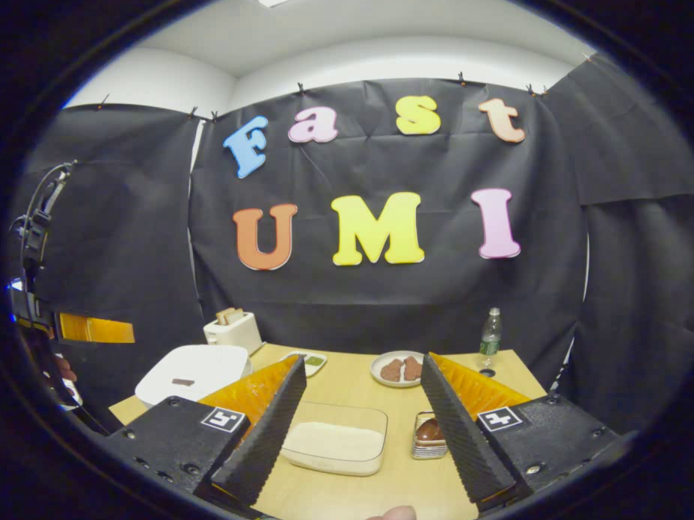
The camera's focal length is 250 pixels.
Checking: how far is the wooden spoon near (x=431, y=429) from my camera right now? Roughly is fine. 31cm.
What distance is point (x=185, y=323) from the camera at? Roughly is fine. 91cm.
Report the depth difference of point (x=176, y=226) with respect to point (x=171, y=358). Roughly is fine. 48cm.
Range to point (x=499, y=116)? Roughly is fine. 78cm.
